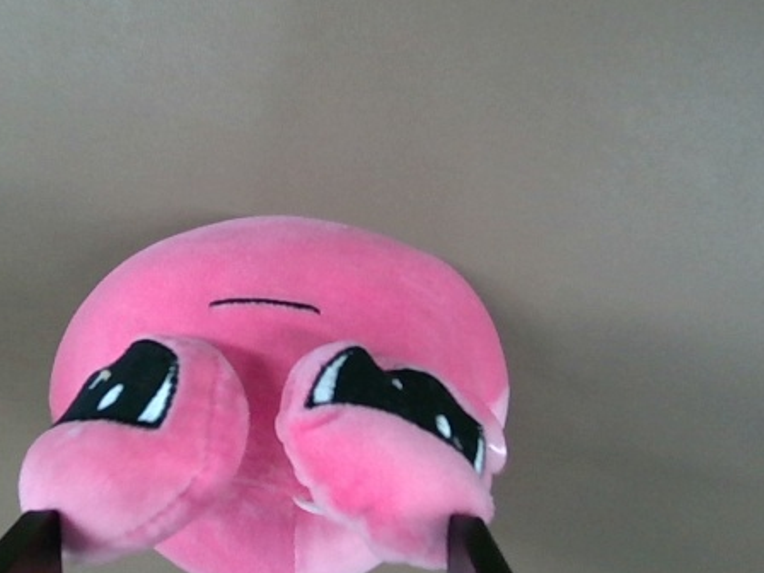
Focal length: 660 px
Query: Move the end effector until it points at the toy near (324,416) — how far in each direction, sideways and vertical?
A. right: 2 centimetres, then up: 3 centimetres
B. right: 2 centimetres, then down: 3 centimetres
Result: A
